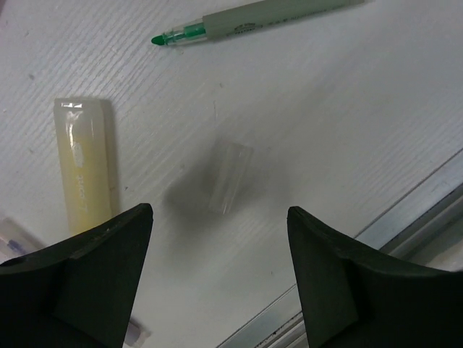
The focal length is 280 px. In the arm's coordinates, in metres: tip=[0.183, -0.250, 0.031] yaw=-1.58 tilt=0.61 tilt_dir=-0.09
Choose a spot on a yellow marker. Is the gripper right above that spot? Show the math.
Yellow marker: pixel (79, 119)
Going straight down, the gripper lands at: (217, 200)
Error right in the picture ~ -0.068 m
Error up in the picture ~ 0.046 m
Picture right, in the arm's axes = (cos(yaw), sin(yaw)) = (cos(-1.58), sin(-1.58)) = (-0.009, -1.000)
Picture up, in the arm's axes = (-sin(yaw), cos(yaw)) = (1.000, -0.009)
Move = error right * picture right + error up * picture up = -0.068 * (-0.009, -1.000) + 0.046 * (1.000, -0.009) = (0.047, 0.068) m
Target = tip + move = (0.183, -0.250) + (0.047, 0.068) = (0.230, -0.182) m
Distance to move = sqrt(0.047**2 + 0.068**2) = 0.083 m
Lined up (within 0.02 m)? 0.083 >= 0.02, so no
